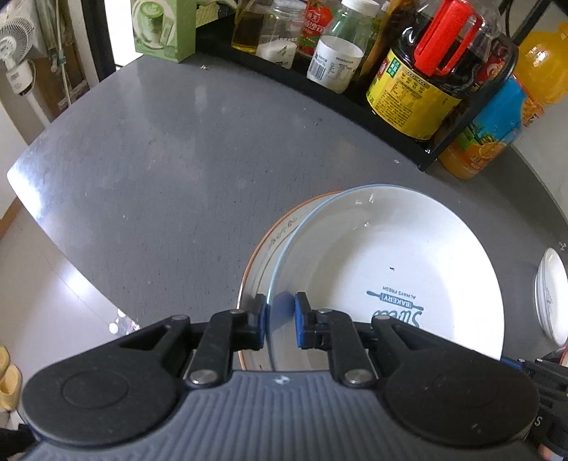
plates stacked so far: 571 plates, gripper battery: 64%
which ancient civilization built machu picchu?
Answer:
the inca built machu picchu in the 15th century.
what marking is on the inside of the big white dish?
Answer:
blue printed lettering
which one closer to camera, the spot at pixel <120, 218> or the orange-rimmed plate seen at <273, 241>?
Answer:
Going with the orange-rimmed plate seen at <273, 241>.
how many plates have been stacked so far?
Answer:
571 plates have been stacked so far.
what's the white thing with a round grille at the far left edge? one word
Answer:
fan
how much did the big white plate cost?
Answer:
can't tell from the photo
